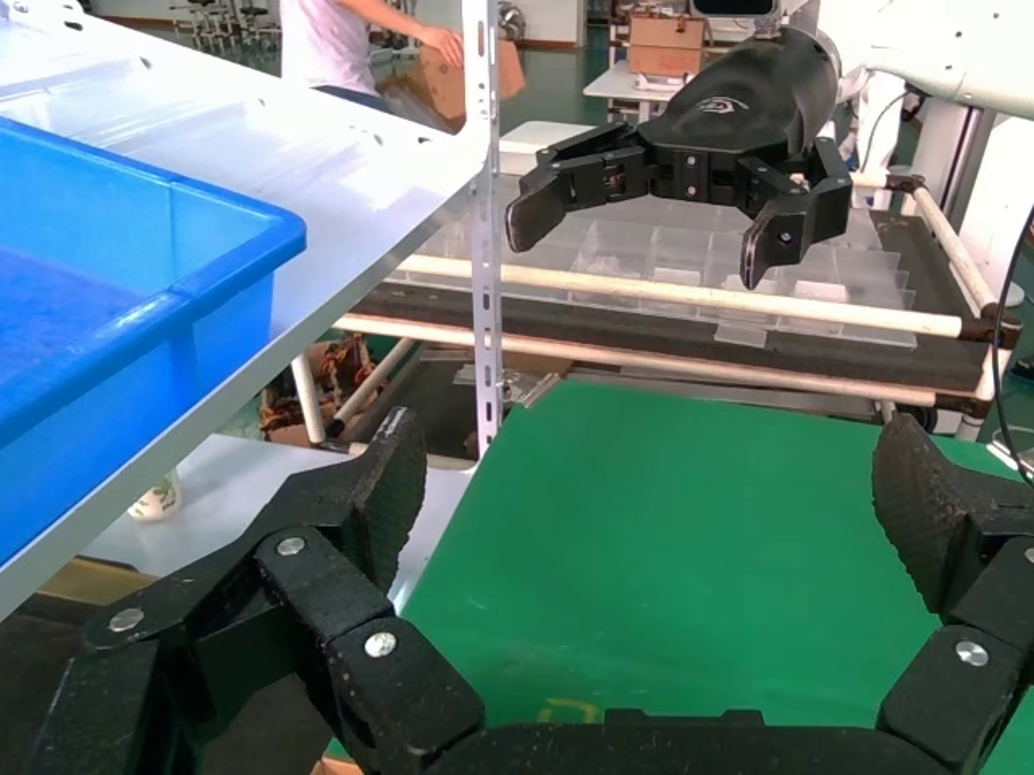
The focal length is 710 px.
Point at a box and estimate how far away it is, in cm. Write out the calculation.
Location: (663, 36)
Edges: (631, 44), (702, 47)
Apparent span = √((702 − 631)² + (47 − 44)²) = 71 px
True span ≈ 32.5 cm
Depth = focal length × true span / apparent span = 710 × 32.5 / 71 = 325.0 cm
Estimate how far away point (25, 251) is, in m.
0.38
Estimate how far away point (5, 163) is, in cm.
34.8
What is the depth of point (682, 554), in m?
0.61
